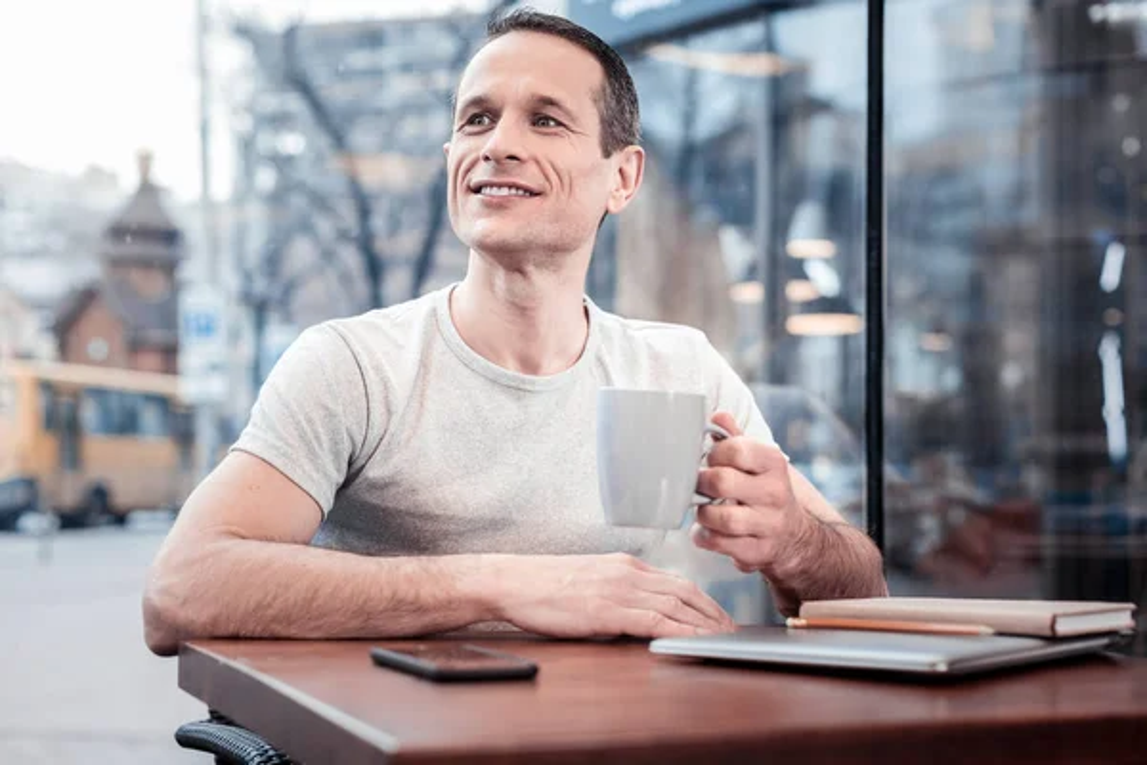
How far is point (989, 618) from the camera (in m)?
1.07
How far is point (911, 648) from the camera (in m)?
0.95
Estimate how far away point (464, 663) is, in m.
0.88
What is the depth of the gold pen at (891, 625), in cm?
104.8
